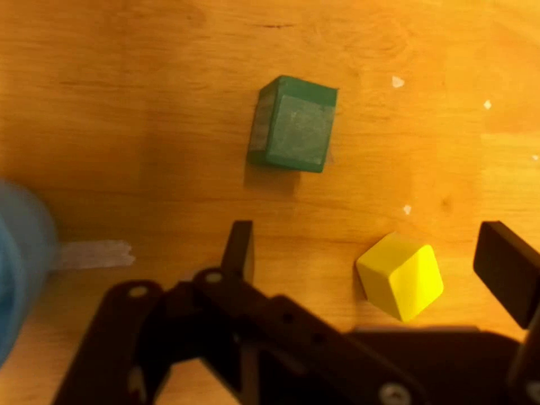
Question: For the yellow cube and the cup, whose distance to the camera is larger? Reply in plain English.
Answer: My answer is the yellow cube.

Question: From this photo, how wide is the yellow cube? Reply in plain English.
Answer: About 0.048 meters.

